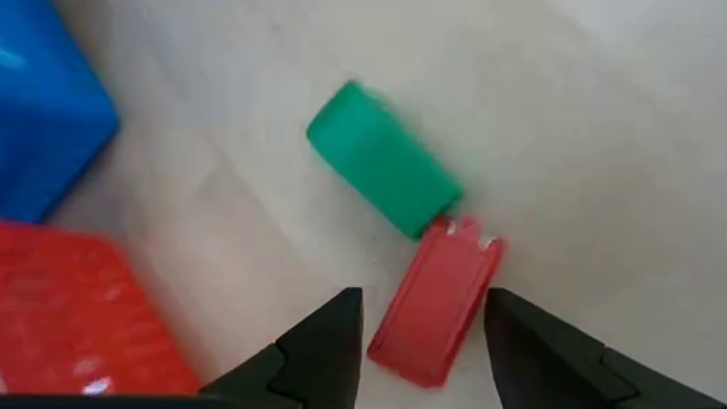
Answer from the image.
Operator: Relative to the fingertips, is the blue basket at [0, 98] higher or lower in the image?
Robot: The blue basket at [0, 98] is higher in the image.
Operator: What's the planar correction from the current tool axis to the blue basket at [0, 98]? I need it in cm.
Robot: Aligning the claw with the blue basket at [0, 98] in the end effector's frame takes 10.4 centimetres to the left and 4.8 centimetres up.
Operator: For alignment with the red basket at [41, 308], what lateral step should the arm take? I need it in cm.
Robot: Best guess: 9.6 centimetres to the left.
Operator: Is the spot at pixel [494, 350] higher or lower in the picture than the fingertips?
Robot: The spot at pixel [494, 350] is lower in the picture.
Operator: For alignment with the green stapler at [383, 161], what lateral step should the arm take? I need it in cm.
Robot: Best guess: 1.0 centimetres to the left.
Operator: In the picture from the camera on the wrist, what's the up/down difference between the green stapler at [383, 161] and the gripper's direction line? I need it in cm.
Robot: That's 3.4 centimetres up, gripper frame.
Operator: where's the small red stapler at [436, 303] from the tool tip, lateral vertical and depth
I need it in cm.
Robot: Head 0.2 centimetres to the right, 0.5 centimetres up and 0.6 centimetres back.
